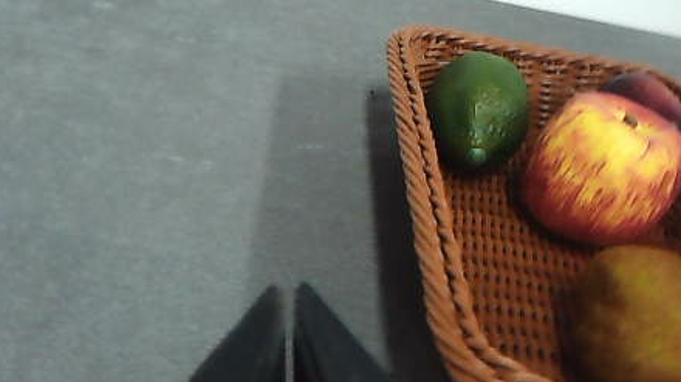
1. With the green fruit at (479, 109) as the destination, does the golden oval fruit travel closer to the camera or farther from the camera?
farther
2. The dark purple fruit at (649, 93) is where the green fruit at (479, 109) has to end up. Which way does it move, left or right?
right
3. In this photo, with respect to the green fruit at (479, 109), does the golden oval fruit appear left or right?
right
